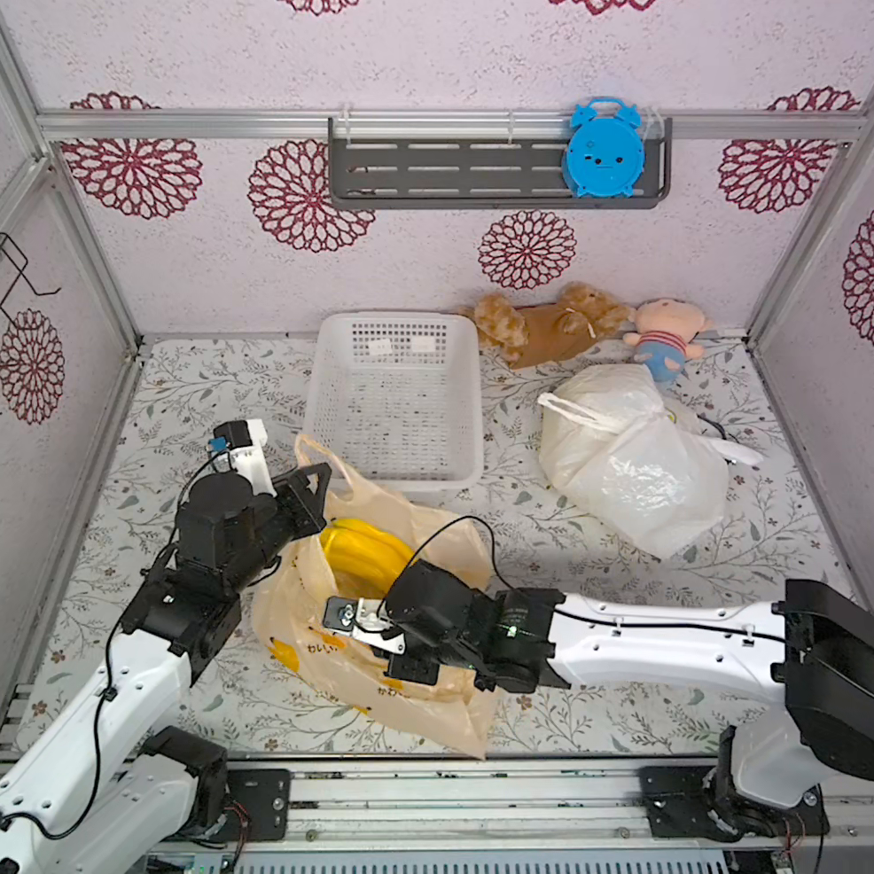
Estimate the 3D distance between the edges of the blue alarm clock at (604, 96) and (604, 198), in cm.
15.6
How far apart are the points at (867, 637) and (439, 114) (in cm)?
79.6
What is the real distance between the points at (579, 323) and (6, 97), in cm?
89.1
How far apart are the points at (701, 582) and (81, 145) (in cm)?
110.8
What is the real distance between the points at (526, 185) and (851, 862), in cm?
90.7
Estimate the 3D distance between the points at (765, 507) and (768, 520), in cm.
2.0
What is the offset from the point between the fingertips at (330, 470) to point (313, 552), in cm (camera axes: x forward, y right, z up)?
-2.5, -1.6, -9.3
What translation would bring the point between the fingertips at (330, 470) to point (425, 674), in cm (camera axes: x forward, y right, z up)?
-8.5, 11.3, -20.8
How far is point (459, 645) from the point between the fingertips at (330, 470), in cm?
28.1
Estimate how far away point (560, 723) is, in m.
0.82
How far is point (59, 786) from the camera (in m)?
0.44
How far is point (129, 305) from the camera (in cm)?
122.9
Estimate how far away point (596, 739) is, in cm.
80.7
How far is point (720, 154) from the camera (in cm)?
100.8
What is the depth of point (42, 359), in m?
1.00
